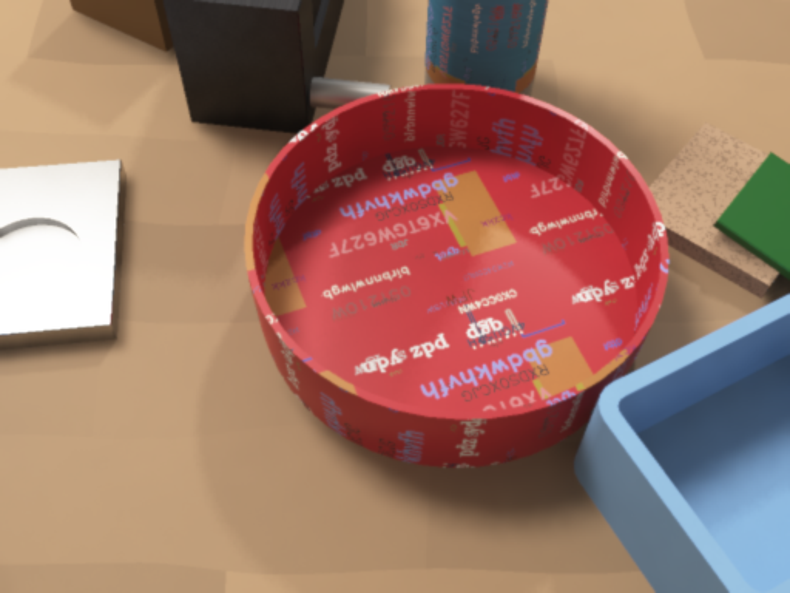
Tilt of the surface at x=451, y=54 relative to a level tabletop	90 degrees
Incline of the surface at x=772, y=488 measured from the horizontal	0 degrees
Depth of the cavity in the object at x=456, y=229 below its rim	2.9 cm
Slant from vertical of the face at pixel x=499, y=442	2 degrees
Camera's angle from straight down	35 degrees
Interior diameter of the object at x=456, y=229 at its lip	12.9 cm
